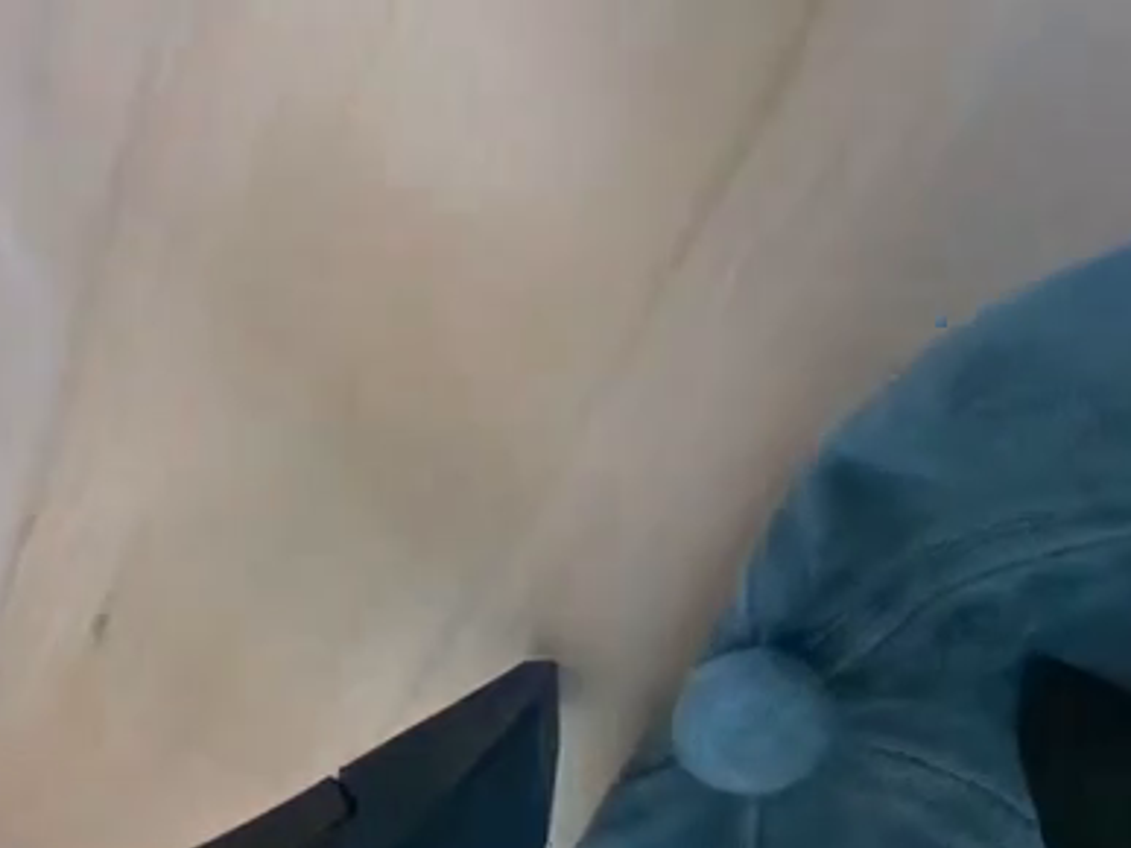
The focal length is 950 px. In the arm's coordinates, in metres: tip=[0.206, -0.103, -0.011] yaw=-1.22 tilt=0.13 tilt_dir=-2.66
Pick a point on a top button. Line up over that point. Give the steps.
Top button: pixel (752, 720)
Where the gripper would land: (762, 699)
Gap right in the picture ≈ -0.003 m
Gap up in the picture ≈ 0.009 m (as if seen from straight overhead; perspective puts the point's pixel below the landing spot)
Picture right, in the arm's axes = (cos(yaw), sin(yaw)) = (cos(-1.22), sin(-1.22)) = (0.344, -0.939)
Picture up, in the arm's axes = (-sin(yaw), cos(yaw)) = (0.939, 0.344)
Move = gap right * picture right + gap up * picture up = -0.003 * (0.344, -0.939) + 0.009 * (0.939, 0.344) = (0.007, 0.006) m
New position = tip + move = (0.206, -0.103) + (0.007, 0.006) = (0.213, -0.097) m
Length of the move = sqrt(0.007^2 + 0.006^2) = 0.009 m
Lined up already (within 0.02 m)? 0.009 < 0.02, so yes
